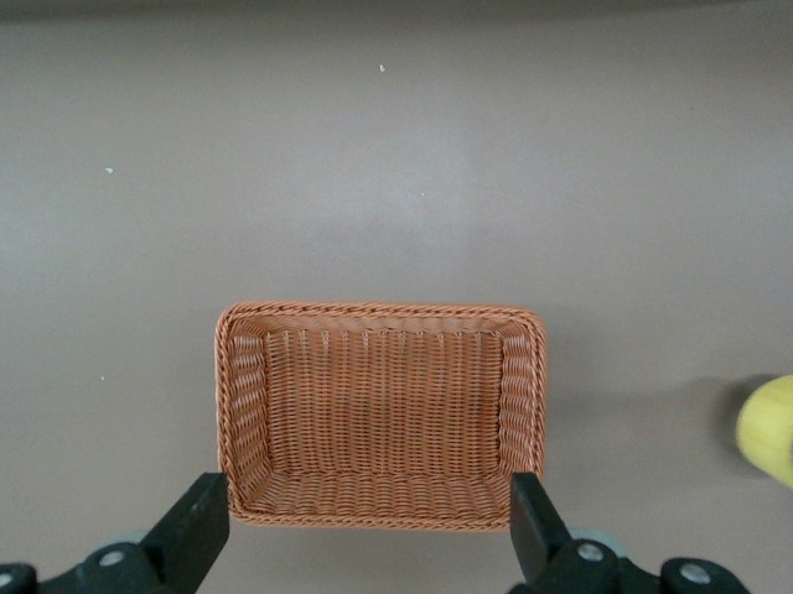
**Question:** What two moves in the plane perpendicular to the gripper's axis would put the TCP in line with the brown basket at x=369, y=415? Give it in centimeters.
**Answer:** left 2.6, then down 10.3

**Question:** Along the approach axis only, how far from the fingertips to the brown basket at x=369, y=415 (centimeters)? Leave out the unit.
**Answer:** 38.6

